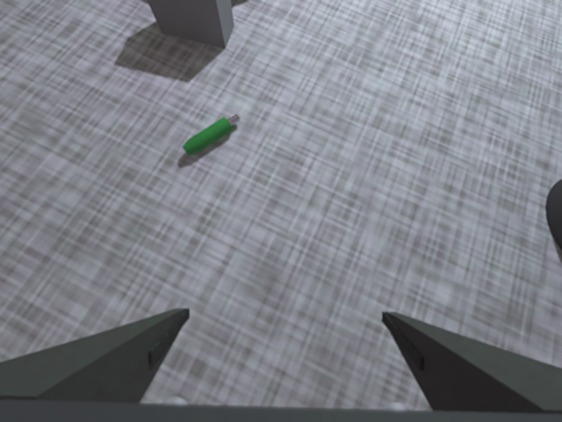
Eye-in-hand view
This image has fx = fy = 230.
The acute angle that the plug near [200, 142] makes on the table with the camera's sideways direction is 39°.
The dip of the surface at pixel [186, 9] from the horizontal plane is 90°.
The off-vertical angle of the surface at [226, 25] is 0°.
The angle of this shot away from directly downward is 15°.
